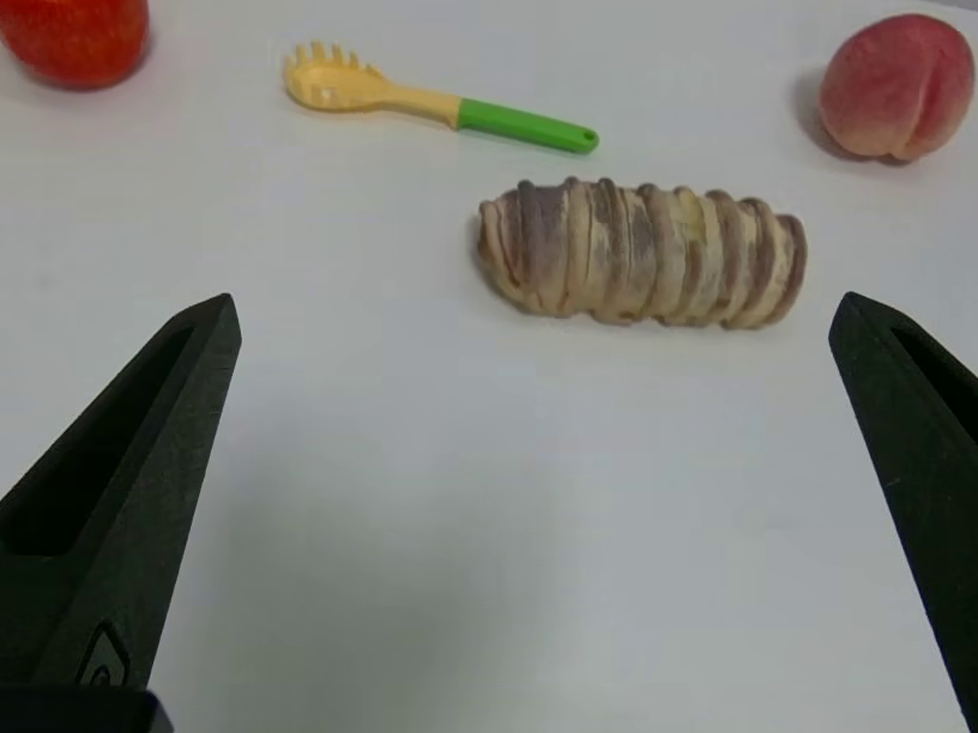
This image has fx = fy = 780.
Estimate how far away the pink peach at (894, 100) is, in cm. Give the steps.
True size ≈ 7.3 cm
Edge pixels: (887, 160), (906, 14)
Size in the image = √((906 − 887)² + (160 − 14)²) = 147 px
Distance from the camera = focal length × true size ÷ size in the image = 780 × 7.3 ÷ 147 = 38.7 cm
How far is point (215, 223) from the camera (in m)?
0.378
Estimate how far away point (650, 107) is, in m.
0.443
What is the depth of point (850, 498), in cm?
32.6
